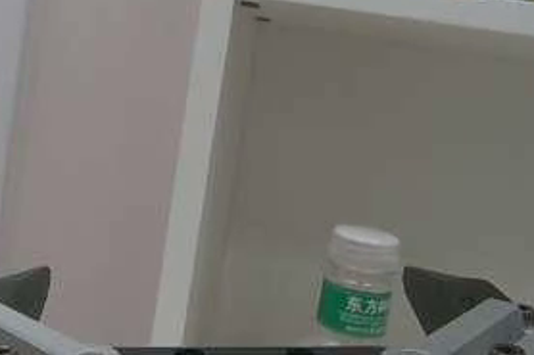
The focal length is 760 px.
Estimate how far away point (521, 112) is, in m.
0.622
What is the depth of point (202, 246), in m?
0.463
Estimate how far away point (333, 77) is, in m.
0.642
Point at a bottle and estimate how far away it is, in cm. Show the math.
Pixel: (364, 256)
Edges: (321, 282), (391, 296)
Span in the image = √((391 - 321)² + (296 - 282)²) = 71 px
True span ≈ 4.0 cm
Distance from the camera = focal length × true span / span in the image = 760 × 4.0 / 71 = 42.8 cm
